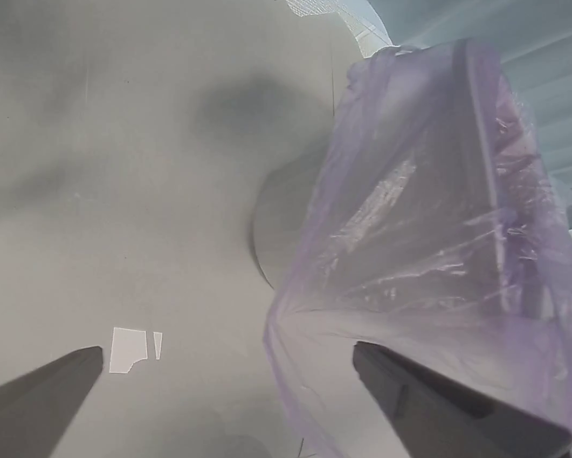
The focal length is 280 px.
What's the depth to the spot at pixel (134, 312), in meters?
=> 0.231
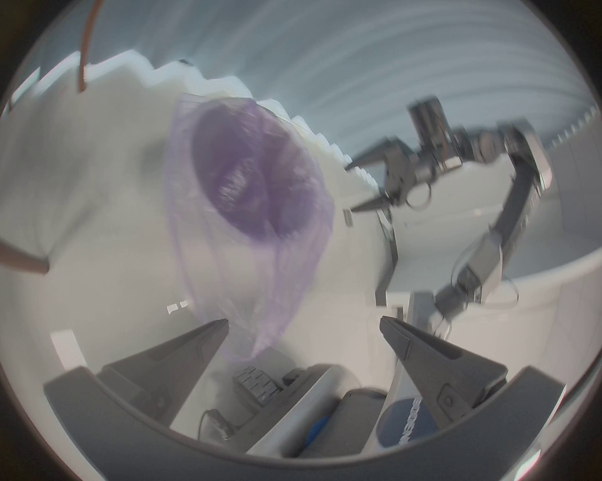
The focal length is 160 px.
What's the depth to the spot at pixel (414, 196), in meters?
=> 1.780
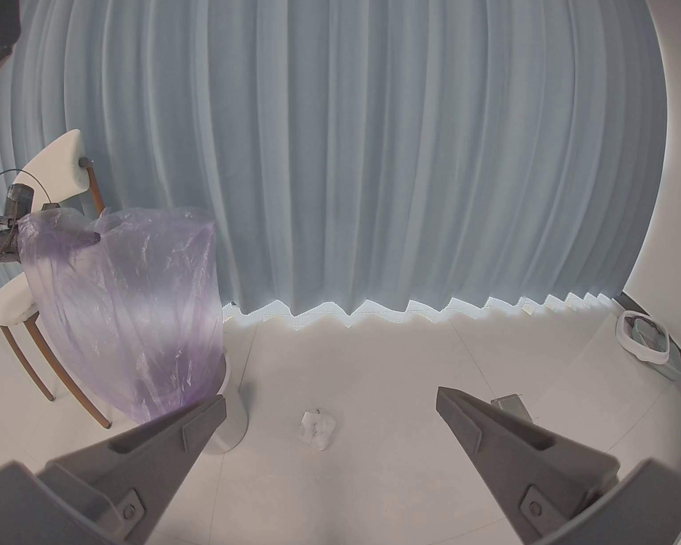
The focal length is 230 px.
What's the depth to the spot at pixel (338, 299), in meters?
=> 0.900
